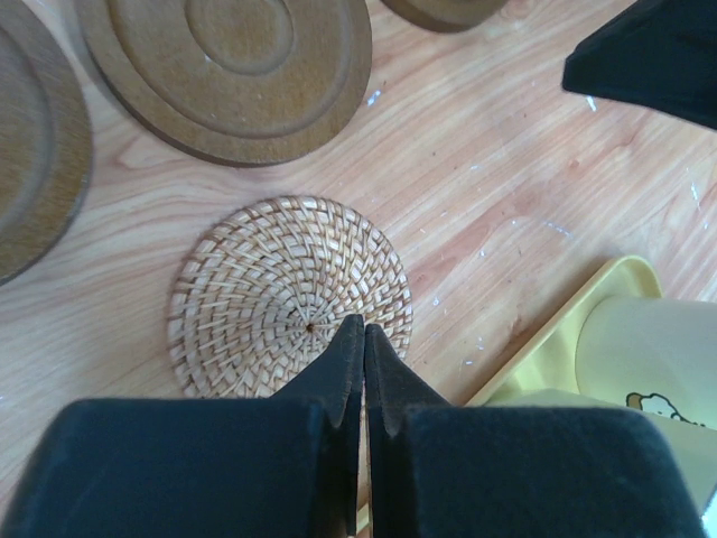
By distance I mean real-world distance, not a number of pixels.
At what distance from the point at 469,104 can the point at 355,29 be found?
0.075m

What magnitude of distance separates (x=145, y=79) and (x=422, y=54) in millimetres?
129

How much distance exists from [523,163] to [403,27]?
9.9 cm

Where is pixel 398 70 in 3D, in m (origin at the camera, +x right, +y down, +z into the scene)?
(0.016, -0.097, 0.207)

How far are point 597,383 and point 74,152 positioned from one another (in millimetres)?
286

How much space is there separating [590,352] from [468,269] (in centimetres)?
10.3

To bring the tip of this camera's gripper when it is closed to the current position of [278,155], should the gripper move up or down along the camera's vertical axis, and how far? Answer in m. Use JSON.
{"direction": "up", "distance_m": 0.064}

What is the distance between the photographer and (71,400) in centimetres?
14.9

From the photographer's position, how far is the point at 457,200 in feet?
0.745

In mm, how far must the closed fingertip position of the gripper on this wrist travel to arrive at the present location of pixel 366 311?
54

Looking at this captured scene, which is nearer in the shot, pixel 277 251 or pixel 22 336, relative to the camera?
pixel 22 336

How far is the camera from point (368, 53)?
7.41 inches

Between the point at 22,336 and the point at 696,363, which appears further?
the point at 696,363

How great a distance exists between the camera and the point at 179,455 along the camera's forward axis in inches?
1.23

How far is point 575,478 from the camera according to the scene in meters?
0.031

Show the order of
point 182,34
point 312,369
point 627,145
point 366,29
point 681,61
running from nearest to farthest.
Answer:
point 312,369
point 681,61
point 182,34
point 366,29
point 627,145

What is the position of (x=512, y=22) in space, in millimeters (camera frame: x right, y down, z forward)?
(82, -139, 242)

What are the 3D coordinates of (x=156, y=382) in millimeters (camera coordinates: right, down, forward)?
(-78, 41, 162)

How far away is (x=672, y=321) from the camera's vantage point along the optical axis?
23.7 cm

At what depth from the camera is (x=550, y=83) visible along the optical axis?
10.15 inches

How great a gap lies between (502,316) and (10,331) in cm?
21.9

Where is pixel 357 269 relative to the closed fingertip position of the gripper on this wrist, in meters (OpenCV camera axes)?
(-0.003, -0.020, 0.050)

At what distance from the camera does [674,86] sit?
13.3 centimetres

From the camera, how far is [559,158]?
0.263m

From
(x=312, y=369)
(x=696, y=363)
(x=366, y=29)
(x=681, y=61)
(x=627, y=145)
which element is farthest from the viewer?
(x=627, y=145)

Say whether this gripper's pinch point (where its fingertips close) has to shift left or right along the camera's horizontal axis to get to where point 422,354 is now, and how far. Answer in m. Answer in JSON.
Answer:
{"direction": "right", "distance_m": 0.030}

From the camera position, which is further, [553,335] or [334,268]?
[553,335]
